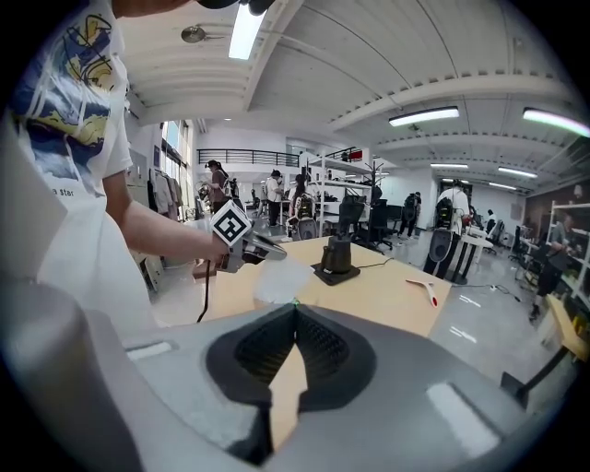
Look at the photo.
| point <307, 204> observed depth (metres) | 2.45 |
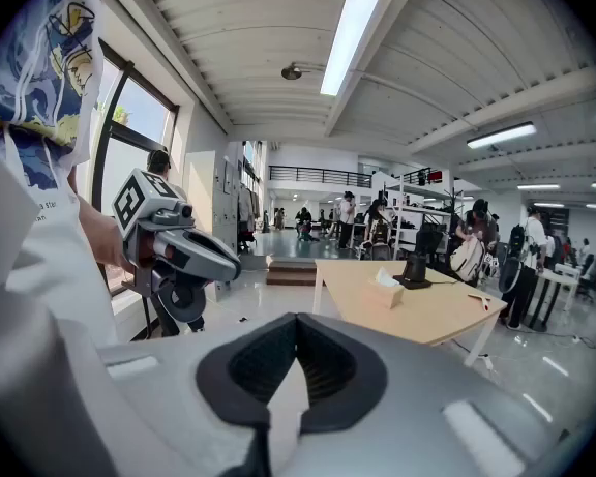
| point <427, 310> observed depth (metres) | 0.54 |
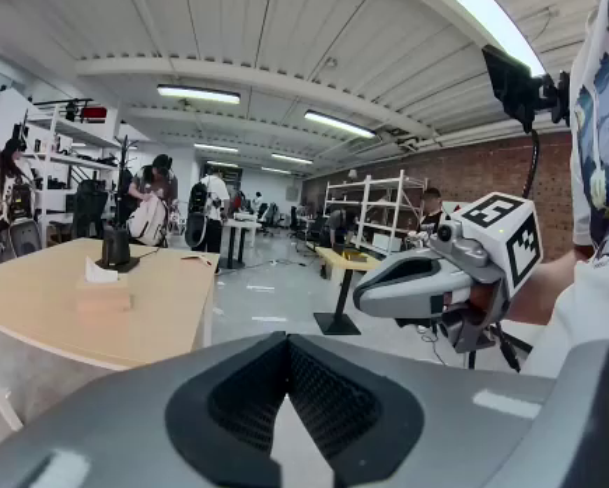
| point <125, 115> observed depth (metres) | 3.15 |
